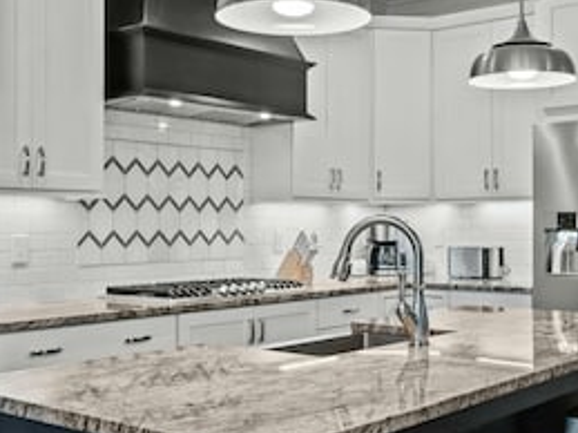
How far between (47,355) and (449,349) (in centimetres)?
168

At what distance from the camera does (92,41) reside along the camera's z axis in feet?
12.8

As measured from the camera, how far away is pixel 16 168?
3.63 meters

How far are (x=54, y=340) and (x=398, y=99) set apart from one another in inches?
106

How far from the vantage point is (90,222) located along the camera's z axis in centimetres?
425

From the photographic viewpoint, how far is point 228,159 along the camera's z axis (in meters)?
4.98

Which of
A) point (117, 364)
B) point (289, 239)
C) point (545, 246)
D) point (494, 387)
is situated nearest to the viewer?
point (494, 387)

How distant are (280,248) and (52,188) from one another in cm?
182

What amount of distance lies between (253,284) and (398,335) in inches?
67.6

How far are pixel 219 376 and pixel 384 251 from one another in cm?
357

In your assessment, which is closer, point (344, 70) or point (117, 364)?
point (117, 364)

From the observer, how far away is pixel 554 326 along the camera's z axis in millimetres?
2837

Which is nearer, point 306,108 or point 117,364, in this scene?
point 117,364

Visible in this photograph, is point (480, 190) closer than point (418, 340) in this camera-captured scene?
No

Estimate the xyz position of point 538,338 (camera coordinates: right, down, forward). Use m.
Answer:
(0.76, 0.37, 2.59)

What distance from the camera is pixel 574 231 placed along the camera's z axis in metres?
4.37

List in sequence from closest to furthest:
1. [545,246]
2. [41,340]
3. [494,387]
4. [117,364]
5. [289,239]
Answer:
[494,387] < [117,364] < [41,340] < [545,246] < [289,239]

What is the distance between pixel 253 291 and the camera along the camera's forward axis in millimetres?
4305

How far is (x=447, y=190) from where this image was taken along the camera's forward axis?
17.2 ft

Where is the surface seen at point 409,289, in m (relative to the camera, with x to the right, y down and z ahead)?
(0.37, 0.22, 2.65)

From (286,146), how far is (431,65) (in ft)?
3.54

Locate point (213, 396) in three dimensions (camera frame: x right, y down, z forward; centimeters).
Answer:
(-15, 37, 184)

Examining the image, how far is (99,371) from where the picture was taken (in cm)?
217
